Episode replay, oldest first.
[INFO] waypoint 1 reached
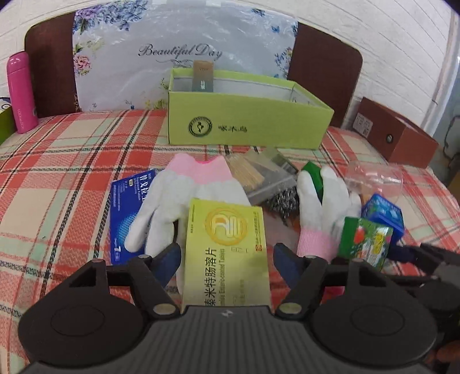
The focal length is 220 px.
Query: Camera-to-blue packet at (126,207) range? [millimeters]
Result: Around 197 mm
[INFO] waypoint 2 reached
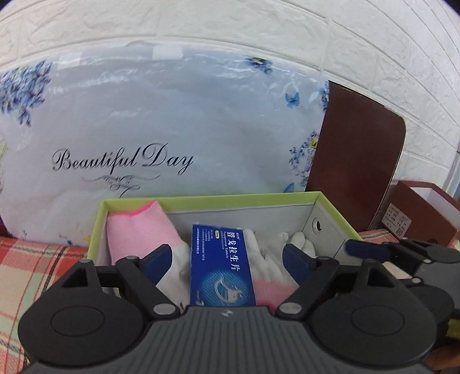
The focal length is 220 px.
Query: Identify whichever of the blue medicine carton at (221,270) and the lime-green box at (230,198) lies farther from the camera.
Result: The lime-green box
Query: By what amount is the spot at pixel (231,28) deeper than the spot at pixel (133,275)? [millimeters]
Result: Around 102 mm
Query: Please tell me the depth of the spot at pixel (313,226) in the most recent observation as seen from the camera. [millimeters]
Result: Around 291 mm
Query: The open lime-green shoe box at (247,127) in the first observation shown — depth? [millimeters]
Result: Around 319 mm
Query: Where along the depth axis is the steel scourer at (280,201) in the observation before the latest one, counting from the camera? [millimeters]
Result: Around 226 mm
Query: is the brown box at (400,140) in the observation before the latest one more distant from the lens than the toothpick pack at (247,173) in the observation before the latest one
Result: Yes
